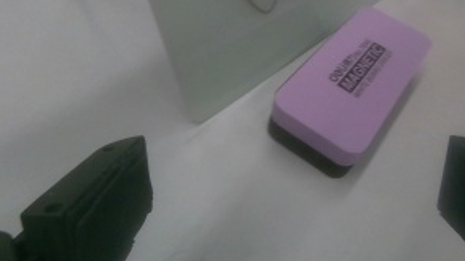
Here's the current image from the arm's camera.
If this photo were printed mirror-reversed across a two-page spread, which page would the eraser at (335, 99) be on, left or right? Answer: left
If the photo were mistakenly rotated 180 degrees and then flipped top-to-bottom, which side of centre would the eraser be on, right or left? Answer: left
